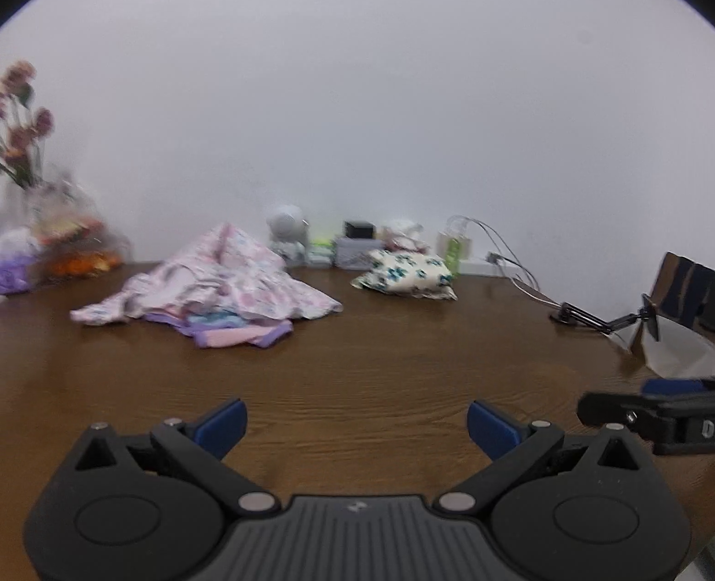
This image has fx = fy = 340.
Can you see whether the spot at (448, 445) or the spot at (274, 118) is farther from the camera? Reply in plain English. The spot at (274, 118), it's more distant.
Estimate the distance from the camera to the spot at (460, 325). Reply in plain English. Maybe 48 cm.
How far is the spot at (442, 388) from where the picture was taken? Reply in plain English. Close to 33 cm.
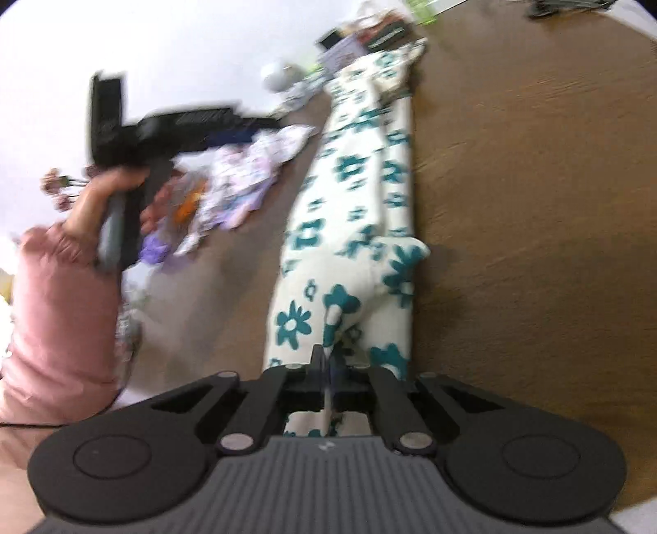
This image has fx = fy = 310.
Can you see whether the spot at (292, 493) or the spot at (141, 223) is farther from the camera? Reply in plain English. The spot at (141, 223), it's more distant.
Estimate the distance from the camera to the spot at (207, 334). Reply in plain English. Maybe 36 cm.
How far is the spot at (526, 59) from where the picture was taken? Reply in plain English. Close to 19 cm.
